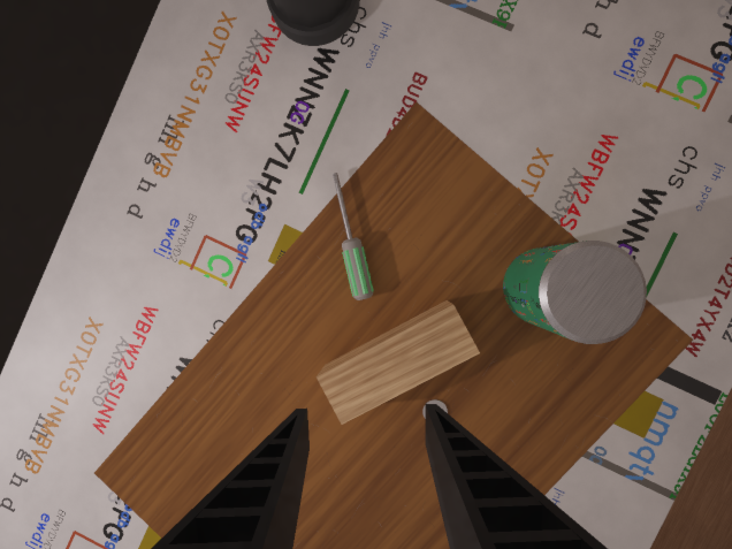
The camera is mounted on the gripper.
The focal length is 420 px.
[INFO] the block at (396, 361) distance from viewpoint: 14.4in
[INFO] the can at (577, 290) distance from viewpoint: 11.6in
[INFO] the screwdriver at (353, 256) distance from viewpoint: 15.6in
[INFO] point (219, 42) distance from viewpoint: 16.7in
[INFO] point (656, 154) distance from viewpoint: 15.5in
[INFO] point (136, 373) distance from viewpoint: 17.1in
